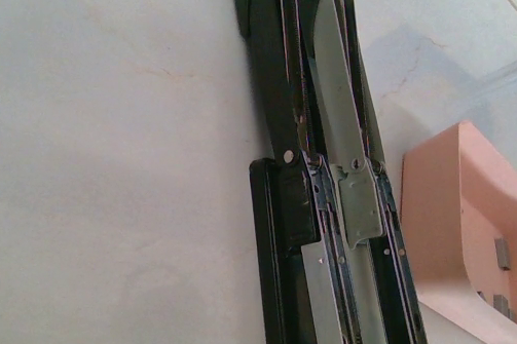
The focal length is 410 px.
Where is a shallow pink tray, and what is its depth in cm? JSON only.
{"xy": [491, 211], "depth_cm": 34.8}
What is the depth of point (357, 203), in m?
0.220
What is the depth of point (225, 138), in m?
0.199
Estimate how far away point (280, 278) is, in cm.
18.5
